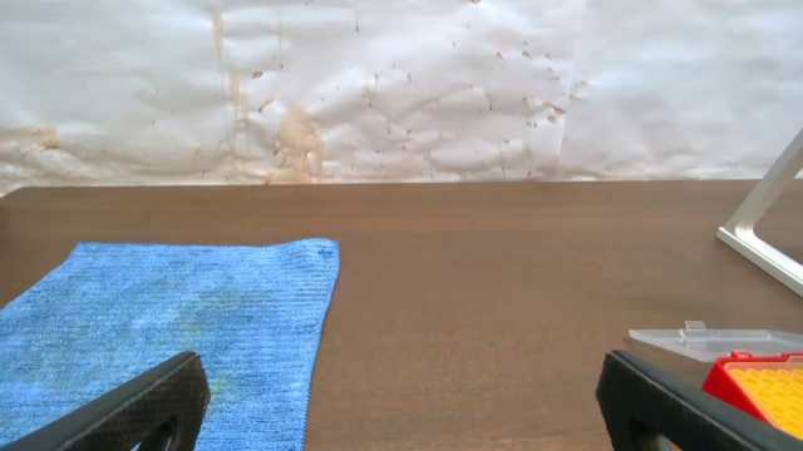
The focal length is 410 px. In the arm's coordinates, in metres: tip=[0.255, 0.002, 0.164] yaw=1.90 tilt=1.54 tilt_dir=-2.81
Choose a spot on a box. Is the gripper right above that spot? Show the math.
Box: pixel (768, 386)
Going straight down, the gripper lands: below the picture
Error right in the picture ≈ 0.209 m
Error up in the picture ≈ 0.104 m
Picture right, in the arm's axes = (cos(yaw), sin(yaw)) = (cos(1.90), sin(1.90)) = (-0.323, 0.946)
Picture up, in the arm's axes = (-sin(yaw), cos(yaw)) = (-0.946, -0.323)
Move = error right × picture right + error up × picture up = 0.209 × (-0.323, 0.946) + 0.104 × (-0.946, -0.323) = (-0.166, 0.164) m
Target = tip + move = (0.255, 0.002) + (-0.166, 0.164) = (0.089, 0.166) m
Length of the move = √((-0.166)² + 0.164²) = 0.233 m
Lined up (within 0.02 m)? 0.233 ≥ 0.02, so no
